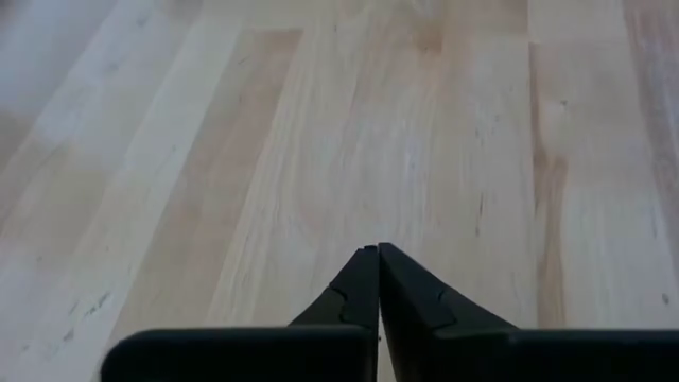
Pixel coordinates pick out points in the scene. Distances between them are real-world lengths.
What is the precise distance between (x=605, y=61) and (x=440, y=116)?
0.284 ft

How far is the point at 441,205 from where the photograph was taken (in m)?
0.157

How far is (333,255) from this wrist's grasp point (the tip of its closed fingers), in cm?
5.1

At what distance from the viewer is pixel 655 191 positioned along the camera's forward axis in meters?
0.140

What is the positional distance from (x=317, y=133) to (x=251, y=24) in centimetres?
11.6

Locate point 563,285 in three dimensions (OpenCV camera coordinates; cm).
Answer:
(8.6, 3.6, 13.2)

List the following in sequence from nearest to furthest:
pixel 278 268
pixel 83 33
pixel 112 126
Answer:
pixel 278 268 < pixel 112 126 < pixel 83 33

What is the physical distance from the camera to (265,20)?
24.4 centimetres

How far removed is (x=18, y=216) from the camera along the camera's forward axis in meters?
0.210

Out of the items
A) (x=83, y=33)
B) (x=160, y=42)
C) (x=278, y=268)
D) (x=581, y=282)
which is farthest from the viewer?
(x=83, y=33)

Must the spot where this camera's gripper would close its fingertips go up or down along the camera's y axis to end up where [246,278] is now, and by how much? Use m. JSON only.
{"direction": "down", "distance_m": 0.020}

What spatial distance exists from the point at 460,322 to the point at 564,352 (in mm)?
26

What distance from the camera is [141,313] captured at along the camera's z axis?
0.539 feet

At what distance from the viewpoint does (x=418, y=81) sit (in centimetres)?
19.2

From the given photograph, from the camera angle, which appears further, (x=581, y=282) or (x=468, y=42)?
(x=468, y=42)

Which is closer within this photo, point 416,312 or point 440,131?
point 416,312

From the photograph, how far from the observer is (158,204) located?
0.192m

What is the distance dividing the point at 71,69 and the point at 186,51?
103mm

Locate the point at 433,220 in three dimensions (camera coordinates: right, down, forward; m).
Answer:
(0.041, 0.012, 0.155)

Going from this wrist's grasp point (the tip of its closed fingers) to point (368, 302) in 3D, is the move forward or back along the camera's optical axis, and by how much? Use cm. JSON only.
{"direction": "back", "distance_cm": 4.2}

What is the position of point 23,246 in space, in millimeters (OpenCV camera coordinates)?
(-186, 30, 198)

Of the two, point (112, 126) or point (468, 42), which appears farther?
point (112, 126)

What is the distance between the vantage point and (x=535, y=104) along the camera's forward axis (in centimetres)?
17.0

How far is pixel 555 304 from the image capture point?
13.0 cm

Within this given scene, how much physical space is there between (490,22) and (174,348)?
0.743 feet

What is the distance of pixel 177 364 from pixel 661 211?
0.581 feet

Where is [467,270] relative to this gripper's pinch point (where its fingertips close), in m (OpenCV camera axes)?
(0.042, 0.012, 0.033)
